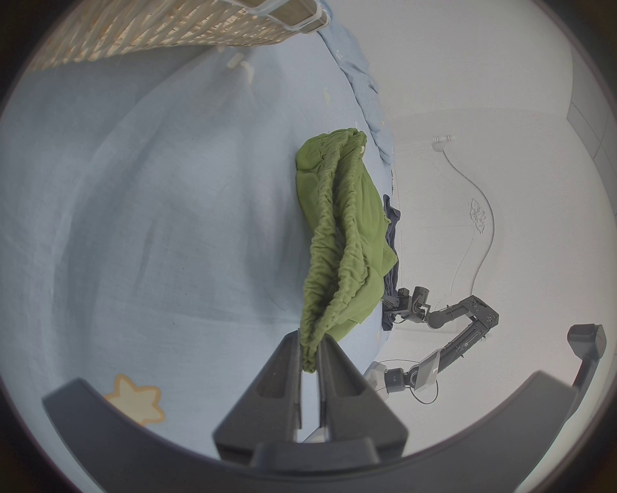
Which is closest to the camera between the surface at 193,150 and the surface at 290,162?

surface at 193,150

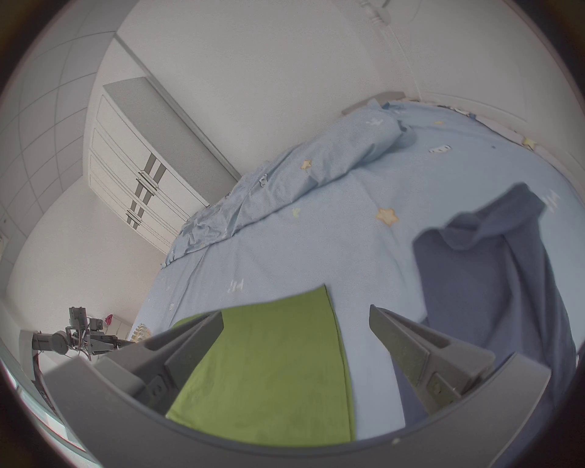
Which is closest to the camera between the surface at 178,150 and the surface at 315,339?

surface at 315,339

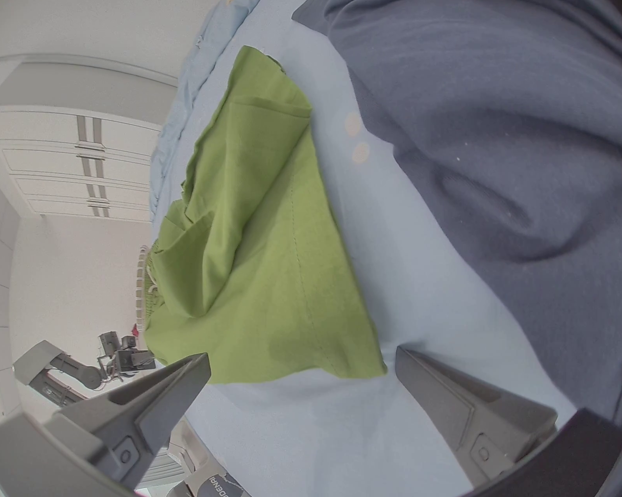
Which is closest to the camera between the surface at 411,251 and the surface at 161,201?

surface at 411,251

